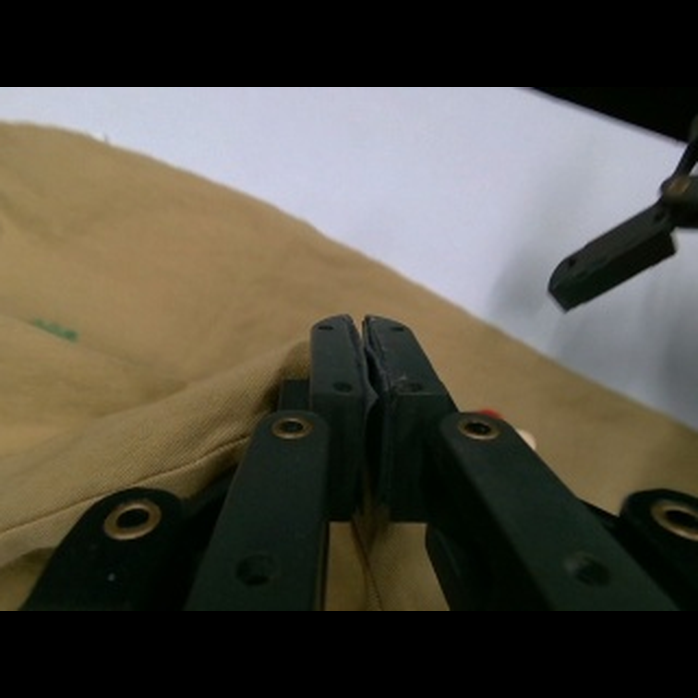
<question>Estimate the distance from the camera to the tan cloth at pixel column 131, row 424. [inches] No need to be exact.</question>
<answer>5in</answer>
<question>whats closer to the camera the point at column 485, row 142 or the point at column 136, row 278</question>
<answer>the point at column 136, row 278</answer>
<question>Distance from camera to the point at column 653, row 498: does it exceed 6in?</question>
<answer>nope</answer>
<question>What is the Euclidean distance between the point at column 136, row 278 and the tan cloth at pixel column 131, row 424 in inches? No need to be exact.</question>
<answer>3in</answer>
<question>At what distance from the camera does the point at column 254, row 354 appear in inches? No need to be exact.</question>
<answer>7in</answer>
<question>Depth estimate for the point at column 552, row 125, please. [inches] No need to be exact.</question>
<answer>12in</answer>
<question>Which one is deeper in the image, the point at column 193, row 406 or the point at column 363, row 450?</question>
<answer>the point at column 193, row 406</answer>
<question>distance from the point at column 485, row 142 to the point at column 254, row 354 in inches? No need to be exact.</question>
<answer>8in</answer>
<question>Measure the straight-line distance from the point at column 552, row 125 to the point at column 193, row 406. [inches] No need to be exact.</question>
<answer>11in</answer>
